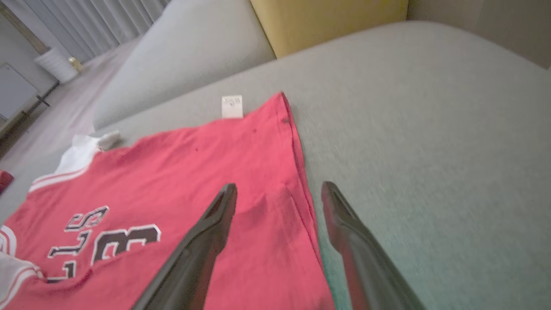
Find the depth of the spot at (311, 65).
326 mm, roughly.
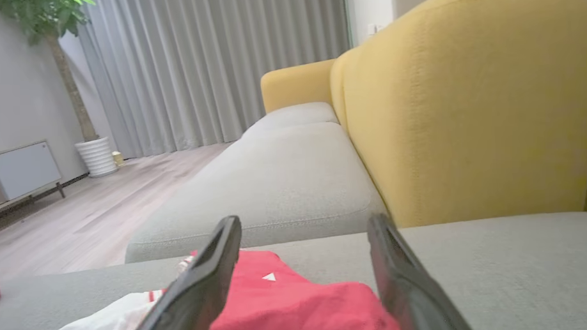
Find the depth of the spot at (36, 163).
2423 mm, roughly.
